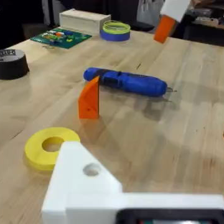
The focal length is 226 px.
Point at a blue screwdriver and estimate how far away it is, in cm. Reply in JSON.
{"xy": [126, 81], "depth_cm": 53.0}
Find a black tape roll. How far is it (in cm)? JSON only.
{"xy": [9, 63], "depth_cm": 54.9}
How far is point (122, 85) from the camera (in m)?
0.535
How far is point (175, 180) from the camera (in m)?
0.348
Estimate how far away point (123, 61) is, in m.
0.703
